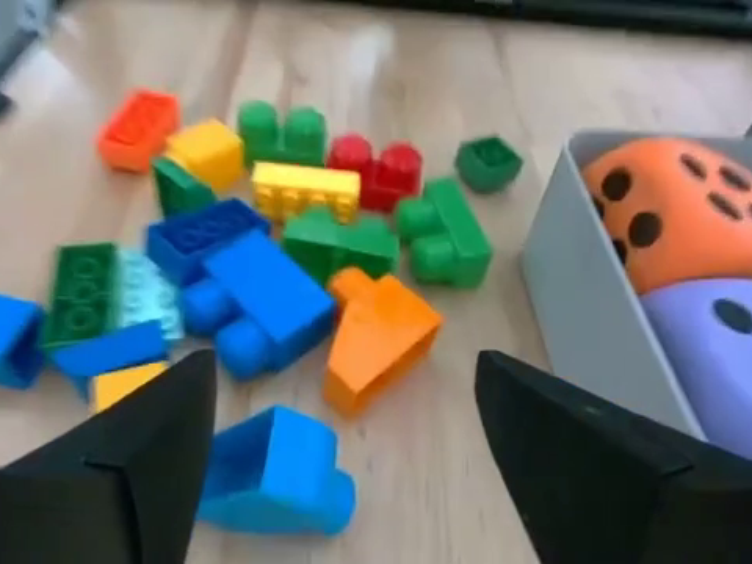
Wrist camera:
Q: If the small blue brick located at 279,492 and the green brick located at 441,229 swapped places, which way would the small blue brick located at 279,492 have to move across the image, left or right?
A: right
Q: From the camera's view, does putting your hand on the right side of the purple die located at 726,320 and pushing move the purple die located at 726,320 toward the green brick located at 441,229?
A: yes
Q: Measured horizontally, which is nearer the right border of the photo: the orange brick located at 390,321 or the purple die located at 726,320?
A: the purple die
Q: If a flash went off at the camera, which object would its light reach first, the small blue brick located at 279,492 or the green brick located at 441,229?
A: the small blue brick
